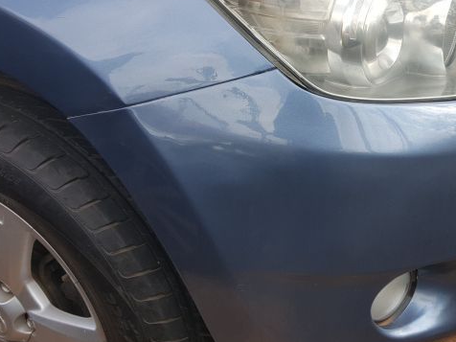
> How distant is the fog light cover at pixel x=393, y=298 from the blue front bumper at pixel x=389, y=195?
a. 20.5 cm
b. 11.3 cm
a
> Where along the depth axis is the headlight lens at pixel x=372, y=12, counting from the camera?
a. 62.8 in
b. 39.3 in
a
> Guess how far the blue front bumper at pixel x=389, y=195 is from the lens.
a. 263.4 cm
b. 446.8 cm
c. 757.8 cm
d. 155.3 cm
d
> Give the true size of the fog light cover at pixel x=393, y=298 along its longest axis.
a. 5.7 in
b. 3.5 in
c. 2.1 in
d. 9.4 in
b
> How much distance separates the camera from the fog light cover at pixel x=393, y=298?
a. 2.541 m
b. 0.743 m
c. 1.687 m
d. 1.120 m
c
